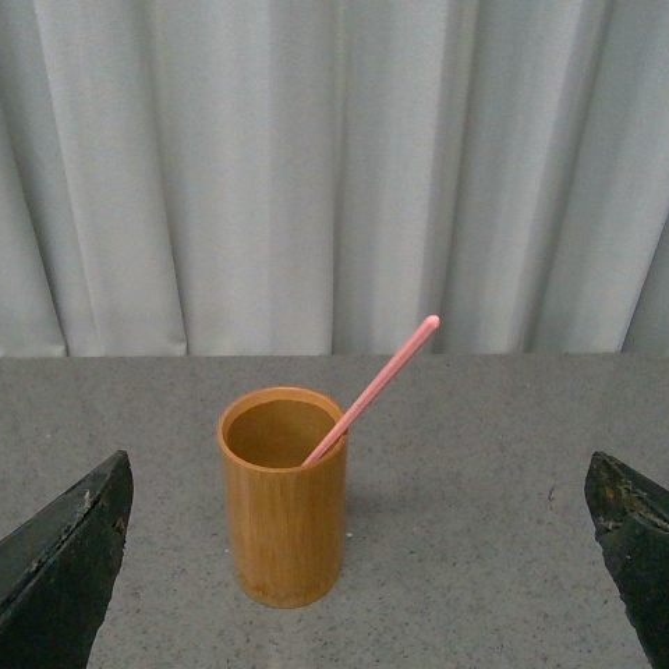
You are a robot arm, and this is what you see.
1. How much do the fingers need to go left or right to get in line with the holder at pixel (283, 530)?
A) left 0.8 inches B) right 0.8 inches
A
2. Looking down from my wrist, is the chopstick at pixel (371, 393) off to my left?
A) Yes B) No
B
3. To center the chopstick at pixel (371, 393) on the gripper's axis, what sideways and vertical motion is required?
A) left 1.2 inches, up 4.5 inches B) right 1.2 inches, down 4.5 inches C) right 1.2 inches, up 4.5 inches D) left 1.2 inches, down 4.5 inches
B
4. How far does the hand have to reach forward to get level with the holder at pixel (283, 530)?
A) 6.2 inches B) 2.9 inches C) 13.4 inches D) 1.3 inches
A
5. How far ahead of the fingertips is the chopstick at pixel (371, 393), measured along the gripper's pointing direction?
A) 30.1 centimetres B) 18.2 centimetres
B
